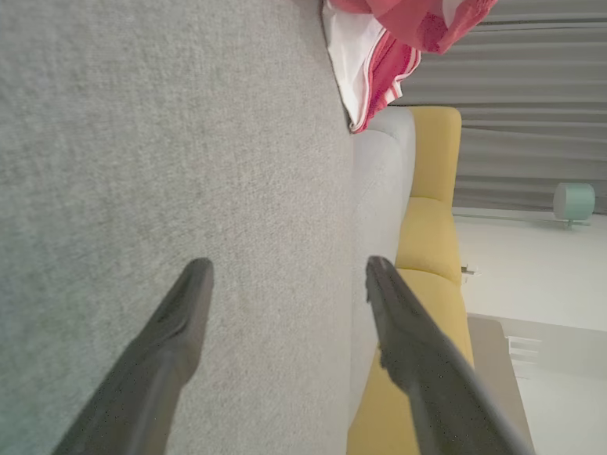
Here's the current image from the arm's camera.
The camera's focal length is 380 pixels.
**Question:** Depth estimate for pixel column 515, row 75, please.
**Answer:** 10.7 feet.

**Question:** what depth is the garment at column 388, row 3 at
**Answer:** 0.8 feet.

**Question:** In this picture, how far from the camera is pixel column 275, row 112?
**Answer:** 0.6 feet.

**Question:** I want to know how far pixel column 44, row 185 is from the camera.
**Answer:** 0.3 feet.

**Question:** How far away does pixel column 505, row 390 sit from the point where this was shot?
**Answer:** 4.9 feet.

**Question:** Check whether the distance from the camera to pixel column 555, row 167 exceeds 6.6 feet.
**Answer:** Yes.

**Question:** I want to know how far pixel column 373, row 170 is from the garment at column 388, row 3.
**Answer:** 2.6 feet.

**Question:** Out of pixel column 592, row 182 and pixel column 373, row 170, which one is the farther away?
**Answer:** Pixel column 592, row 182.

